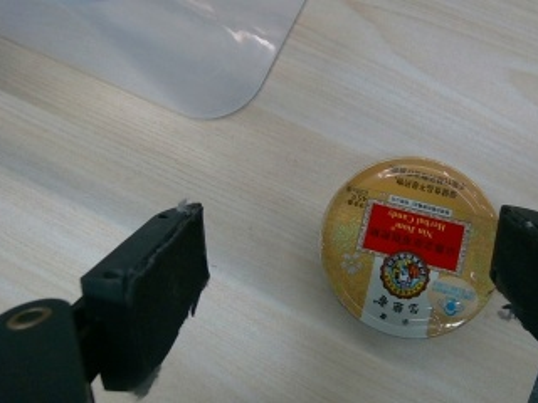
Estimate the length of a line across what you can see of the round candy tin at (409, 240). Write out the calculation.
Physical size ≈ 6.9 cm
Endpoints: (409, 158), (409, 336)
Apparent size = 336 - 158 = 178 px
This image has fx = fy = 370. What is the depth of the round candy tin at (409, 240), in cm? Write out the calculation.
Distance = focal length * physical size / apparent size = 370 * 6.9 / 178 = 14.3 cm
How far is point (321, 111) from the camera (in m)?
0.18
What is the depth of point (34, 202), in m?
0.18
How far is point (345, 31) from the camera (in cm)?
18.2
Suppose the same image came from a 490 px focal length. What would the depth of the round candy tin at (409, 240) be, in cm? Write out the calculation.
Distance = focal length * physical size / apparent size = 490 * 6.9 / 178 = 19.0 cm
